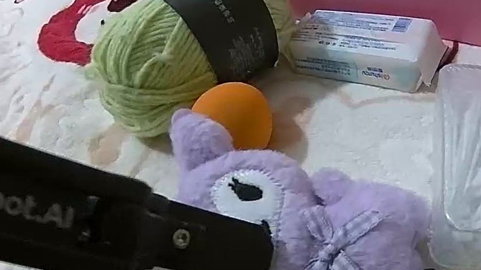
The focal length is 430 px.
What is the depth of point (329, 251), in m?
0.134
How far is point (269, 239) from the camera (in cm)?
13.0
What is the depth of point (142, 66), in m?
0.193
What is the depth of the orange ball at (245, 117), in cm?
20.7
